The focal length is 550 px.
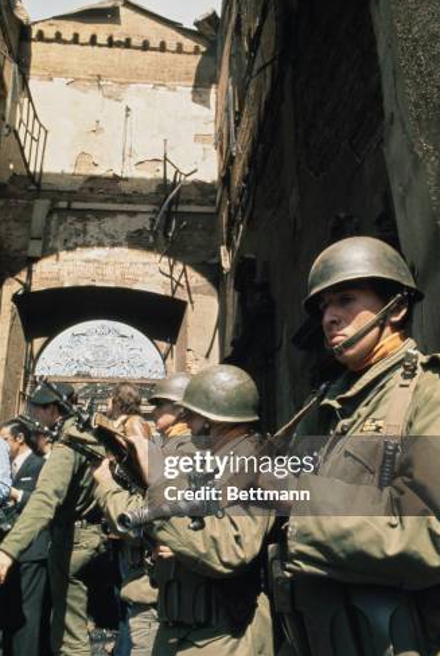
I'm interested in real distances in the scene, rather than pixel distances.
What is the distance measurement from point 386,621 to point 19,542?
2.20 m

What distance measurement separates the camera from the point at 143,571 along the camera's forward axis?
2951 mm

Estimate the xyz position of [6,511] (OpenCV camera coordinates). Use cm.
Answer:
(-134, 115, 338)

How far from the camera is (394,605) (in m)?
1.19

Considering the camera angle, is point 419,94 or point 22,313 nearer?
point 419,94

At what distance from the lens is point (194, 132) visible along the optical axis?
1209cm

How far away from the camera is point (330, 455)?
149 centimetres

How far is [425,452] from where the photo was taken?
1175 mm

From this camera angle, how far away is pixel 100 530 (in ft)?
11.7

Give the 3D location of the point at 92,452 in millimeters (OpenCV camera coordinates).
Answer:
(-666, 648, 2821)

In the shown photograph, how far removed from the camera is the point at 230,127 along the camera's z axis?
907 centimetres

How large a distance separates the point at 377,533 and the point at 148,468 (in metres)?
1.25

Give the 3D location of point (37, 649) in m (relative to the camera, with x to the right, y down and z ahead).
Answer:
(-1.25, 2.20, 3.67)

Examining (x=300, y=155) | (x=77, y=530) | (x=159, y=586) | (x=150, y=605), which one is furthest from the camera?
(x=300, y=155)

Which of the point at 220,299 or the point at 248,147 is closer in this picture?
the point at 248,147

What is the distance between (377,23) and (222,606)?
11.5ft

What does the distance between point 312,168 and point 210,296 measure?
5.82 metres

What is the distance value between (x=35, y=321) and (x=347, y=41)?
896 cm

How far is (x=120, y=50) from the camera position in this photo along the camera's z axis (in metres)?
12.4

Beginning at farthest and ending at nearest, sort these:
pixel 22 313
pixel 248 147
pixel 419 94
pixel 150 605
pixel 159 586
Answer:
1. pixel 22 313
2. pixel 248 147
3. pixel 150 605
4. pixel 159 586
5. pixel 419 94

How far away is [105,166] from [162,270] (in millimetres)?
2751

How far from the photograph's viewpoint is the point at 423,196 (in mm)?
2655

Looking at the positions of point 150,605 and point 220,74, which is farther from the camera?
point 220,74
